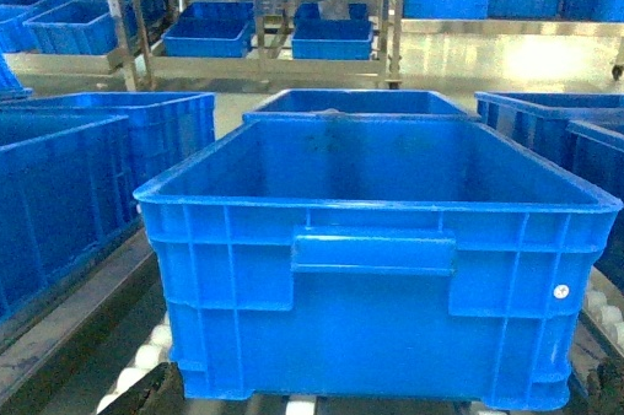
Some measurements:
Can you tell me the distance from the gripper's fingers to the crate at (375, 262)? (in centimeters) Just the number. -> 21.4
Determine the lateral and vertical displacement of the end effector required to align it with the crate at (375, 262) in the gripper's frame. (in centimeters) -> 1.3 right, then 8.2 down
